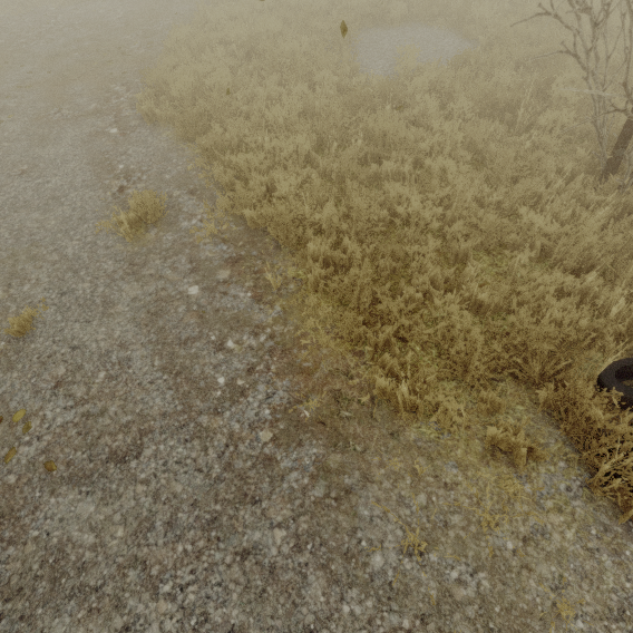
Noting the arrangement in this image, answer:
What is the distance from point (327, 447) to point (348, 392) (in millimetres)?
635

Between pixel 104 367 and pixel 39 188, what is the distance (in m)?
4.32

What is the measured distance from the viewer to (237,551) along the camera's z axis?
112 inches

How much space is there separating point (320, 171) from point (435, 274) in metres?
2.75

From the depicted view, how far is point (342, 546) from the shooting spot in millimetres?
2811

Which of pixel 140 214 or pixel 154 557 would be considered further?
pixel 140 214

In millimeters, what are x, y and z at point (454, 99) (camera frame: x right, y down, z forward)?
(2439, -3849, 6636)

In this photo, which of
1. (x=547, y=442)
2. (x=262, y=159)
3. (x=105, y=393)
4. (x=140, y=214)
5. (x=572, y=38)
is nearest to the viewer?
(x=547, y=442)

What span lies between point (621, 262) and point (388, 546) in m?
4.15

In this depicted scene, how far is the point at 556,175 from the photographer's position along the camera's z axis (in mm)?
5254

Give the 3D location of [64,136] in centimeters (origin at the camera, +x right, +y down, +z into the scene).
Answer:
(-519, -368, 725)

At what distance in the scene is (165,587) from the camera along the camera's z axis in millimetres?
2690

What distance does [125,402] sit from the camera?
149 inches

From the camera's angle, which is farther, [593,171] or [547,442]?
[593,171]

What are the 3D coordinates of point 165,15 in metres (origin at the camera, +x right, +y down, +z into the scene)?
(-4.77, -9.43, 11.39)

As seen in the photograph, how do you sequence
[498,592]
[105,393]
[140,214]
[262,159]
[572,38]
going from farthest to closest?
[572,38]
[262,159]
[140,214]
[105,393]
[498,592]

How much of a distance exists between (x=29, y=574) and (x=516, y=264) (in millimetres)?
5764

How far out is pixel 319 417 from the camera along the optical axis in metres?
3.62

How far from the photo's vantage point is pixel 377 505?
296 centimetres

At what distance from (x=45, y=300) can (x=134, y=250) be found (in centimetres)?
134

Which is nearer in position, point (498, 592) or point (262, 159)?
point (498, 592)

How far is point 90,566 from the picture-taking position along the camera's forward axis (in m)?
2.84

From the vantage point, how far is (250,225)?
5285mm
